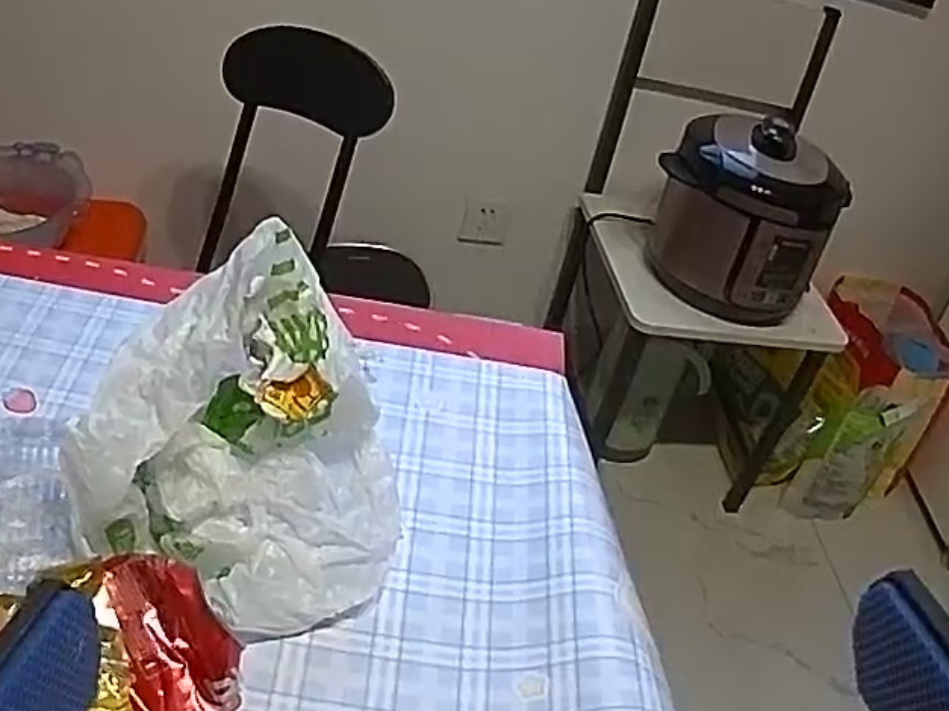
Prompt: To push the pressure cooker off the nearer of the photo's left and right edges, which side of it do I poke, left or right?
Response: left

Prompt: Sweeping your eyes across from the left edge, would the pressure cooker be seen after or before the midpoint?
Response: after

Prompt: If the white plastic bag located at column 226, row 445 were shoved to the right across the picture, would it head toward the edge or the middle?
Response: the middle

